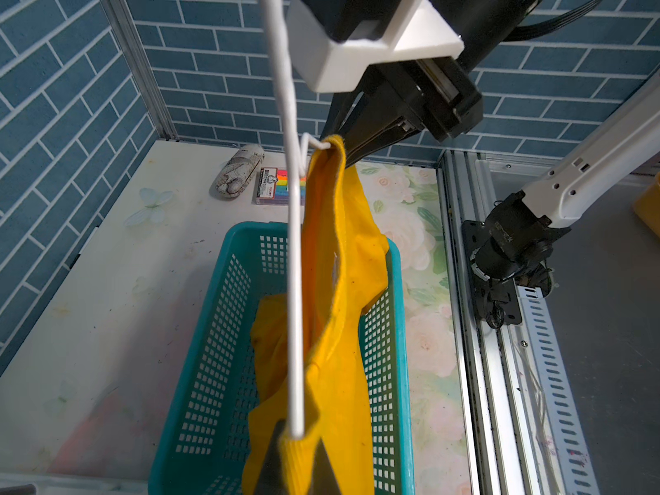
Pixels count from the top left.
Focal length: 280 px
I'm trying to figure out if the spot at pixel <368, 327> or the spot at pixel <101, 23> is closer to the camera. Which?
the spot at pixel <368, 327>
Could you estimate how far the spot at pixel <244, 248> is from the camera?
42.3 centimeters
How far is the spot at pixel <368, 327> away from the spot at pixel <251, 86>?
54.8 centimeters
What is the distance between the camera and the spot at pixel <425, 324>?
47.6 centimeters
Please estimate how far the spot at pixel <451, 346> lies from the spot at pixel <425, 324>.
4.6 centimeters
How far back from the lens is the spot at pixel <251, 86>?
62.6 centimeters
